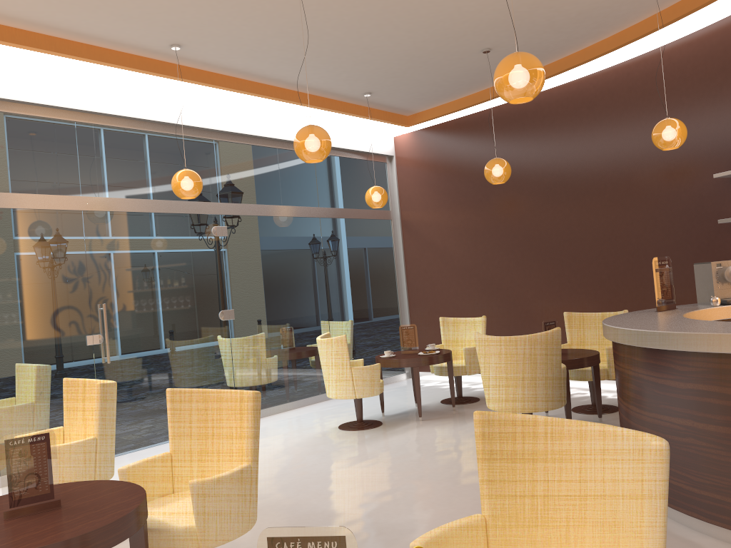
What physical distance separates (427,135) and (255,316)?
3.88m

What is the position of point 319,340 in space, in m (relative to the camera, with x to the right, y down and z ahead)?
(-0.49, 0.70, 6.67)

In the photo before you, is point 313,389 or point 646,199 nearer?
point 646,199

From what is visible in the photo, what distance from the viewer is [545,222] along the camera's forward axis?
822 cm

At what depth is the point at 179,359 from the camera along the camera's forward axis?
700cm

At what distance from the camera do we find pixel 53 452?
8.70 feet

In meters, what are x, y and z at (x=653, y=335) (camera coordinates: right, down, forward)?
(1.60, 0.34, 3.52)

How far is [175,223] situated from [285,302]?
1.80m

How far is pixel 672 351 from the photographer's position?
3467mm

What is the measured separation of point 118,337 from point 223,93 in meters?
3.02

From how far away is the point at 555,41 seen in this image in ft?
22.9

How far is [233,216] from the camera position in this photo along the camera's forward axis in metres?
7.69

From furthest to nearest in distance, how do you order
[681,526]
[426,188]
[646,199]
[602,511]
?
1. [426,188]
2. [646,199]
3. [681,526]
4. [602,511]

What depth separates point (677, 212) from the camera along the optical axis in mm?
6820

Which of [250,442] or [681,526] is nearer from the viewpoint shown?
[250,442]

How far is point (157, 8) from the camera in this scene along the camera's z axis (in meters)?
5.37

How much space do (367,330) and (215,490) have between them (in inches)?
253

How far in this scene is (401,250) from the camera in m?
9.92

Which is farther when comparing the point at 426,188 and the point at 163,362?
the point at 426,188

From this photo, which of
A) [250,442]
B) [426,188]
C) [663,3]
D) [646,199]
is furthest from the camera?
[426,188]

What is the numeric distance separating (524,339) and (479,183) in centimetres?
426

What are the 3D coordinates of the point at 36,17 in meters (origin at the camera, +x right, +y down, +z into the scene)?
(-2.78, -2.17, 5.35)

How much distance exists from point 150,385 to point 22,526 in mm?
4386
